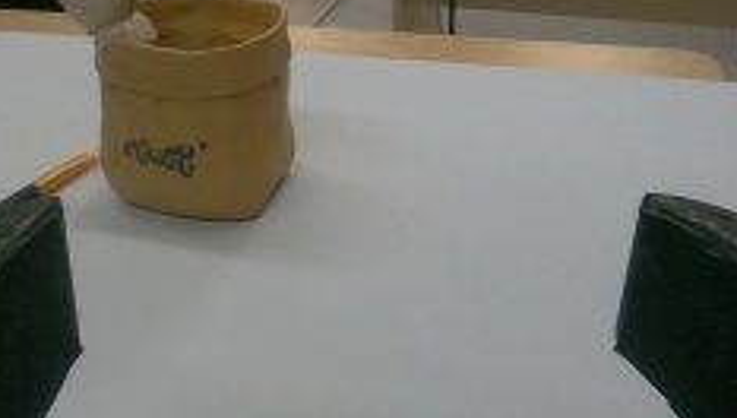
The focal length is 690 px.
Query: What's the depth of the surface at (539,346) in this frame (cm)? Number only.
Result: 23.2
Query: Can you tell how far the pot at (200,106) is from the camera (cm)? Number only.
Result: 26.1
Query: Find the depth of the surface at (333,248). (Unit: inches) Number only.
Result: 10.9
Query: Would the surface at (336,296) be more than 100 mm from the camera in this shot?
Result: Yes
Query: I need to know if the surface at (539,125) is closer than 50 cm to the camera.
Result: Yes
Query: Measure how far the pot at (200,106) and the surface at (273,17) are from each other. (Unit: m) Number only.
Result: 0.058
